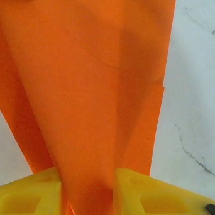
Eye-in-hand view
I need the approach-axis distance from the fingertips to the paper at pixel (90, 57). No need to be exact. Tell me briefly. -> The approach-axis offset between the TCP and the paper at pixel (90, 57) is 4 cm.
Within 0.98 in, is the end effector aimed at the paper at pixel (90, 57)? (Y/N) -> N
